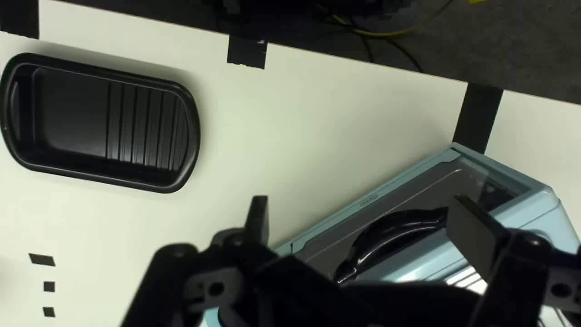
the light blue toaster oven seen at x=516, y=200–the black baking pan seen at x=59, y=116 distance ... 546 mm.
